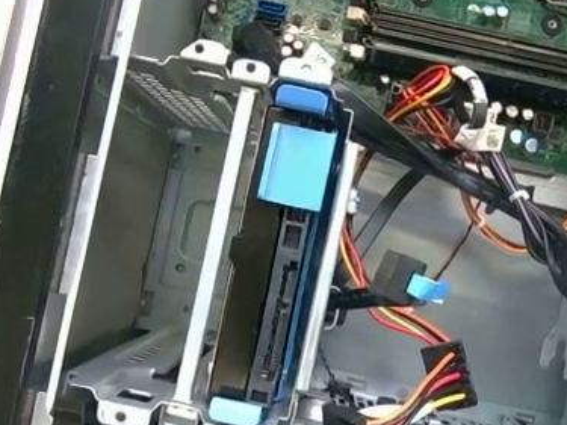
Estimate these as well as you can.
Give an estimate of the distance between the surface at (233, 32) and the surface at (561, 339). [mm] Format: JSON
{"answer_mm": 228}
What is the distance between the camera and the surface at (233, 32)? [mm] Format: JSON
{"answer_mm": 316}
I'd like the distance from the camera to the surface at (120, 279). [mm] Format: JSON
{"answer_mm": 297}
Please report the distance between the lens and the surface at (37, 43). [mm] Format: JSON
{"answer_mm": 189}
What's the distance to the surface at (24, 180) from the camera position? [mm] Format: JSON
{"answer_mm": 188}
What's the distance to the surface at (133, 229) from the camera position? [mm] Format: JSON
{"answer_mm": 310}
What's the length of the vector from the surface at (133, 229) to the surface at (120, 279)? [mm] Format: JSON
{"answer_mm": 27}
